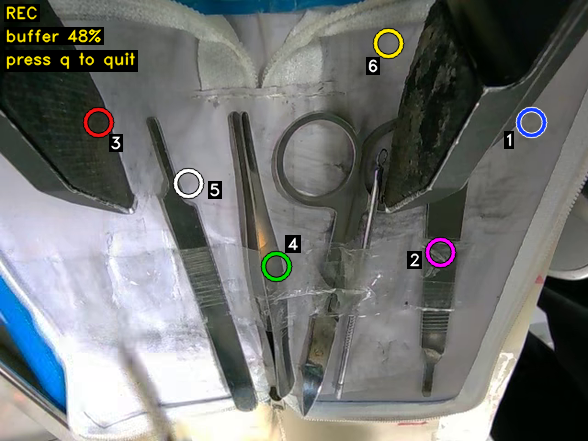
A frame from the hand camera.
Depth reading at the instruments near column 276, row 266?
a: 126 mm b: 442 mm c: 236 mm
a
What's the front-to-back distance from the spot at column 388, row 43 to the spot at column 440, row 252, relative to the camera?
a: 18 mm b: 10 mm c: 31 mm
c
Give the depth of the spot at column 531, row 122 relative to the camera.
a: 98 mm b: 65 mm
a
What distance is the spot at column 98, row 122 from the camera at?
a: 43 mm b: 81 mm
b
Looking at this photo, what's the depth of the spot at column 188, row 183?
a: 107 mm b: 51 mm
a
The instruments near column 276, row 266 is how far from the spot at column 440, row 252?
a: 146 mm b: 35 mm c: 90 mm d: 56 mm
d
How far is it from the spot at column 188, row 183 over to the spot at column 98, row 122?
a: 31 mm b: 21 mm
a
